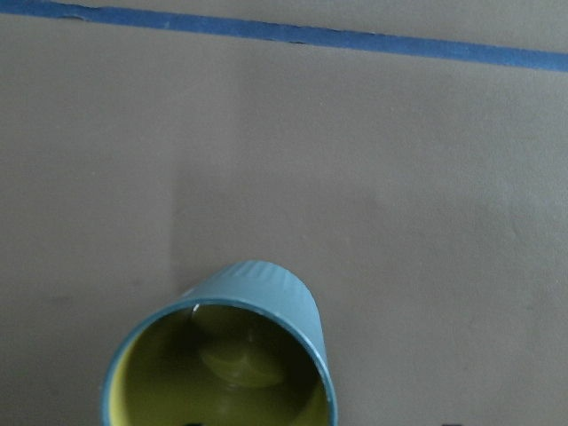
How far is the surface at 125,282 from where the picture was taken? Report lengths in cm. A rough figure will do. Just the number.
24
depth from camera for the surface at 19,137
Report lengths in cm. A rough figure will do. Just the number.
24
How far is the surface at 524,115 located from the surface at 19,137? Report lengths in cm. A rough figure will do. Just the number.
29
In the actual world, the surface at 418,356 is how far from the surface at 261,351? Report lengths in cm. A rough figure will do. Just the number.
9
